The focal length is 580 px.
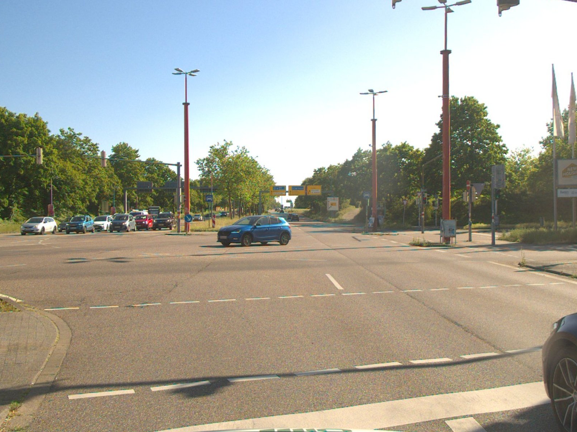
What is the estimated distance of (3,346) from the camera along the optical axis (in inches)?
269

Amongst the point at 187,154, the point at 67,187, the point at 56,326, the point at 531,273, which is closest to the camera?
the point at 56,326

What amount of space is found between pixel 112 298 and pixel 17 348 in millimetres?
4277

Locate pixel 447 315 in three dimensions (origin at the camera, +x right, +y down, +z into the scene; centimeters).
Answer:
(252, 151, 930)

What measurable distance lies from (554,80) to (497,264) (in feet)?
70.8

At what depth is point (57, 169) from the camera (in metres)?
70.3

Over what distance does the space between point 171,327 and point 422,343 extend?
343cm

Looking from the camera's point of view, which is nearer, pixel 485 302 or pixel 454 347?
pixel 454 347

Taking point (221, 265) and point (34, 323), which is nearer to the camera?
point (34, 323)

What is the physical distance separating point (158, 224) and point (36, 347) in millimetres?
47615

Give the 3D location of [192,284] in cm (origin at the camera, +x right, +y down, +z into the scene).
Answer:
(-213, 145, 1291)

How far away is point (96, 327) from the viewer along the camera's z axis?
8.11 m

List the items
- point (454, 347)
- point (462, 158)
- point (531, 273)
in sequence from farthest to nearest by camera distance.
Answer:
1. point (462, 158)
2. point (531, 273)
3. point (454, 347)

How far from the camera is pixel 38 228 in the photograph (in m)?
48.4

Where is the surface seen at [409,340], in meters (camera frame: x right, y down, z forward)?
(1.52, 1.49, 7.33)

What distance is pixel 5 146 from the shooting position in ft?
202

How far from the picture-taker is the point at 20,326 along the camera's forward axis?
27.0 ft

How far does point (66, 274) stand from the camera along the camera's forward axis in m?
14.8

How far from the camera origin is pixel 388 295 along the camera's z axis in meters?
11.4

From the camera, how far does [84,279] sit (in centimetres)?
1369

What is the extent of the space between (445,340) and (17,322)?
237 inches

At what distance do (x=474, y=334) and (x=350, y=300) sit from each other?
325cm

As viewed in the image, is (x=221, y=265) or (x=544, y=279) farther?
(x=221, y=265)
